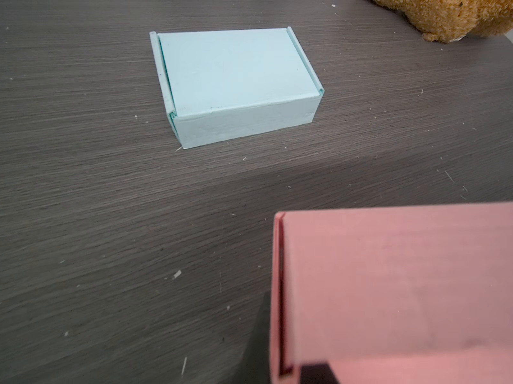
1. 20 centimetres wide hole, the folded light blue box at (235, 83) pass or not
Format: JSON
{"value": true}
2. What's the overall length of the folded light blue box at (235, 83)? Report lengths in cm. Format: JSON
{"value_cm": 15.4}
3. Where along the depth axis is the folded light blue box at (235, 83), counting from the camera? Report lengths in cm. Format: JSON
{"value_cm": 20.8}
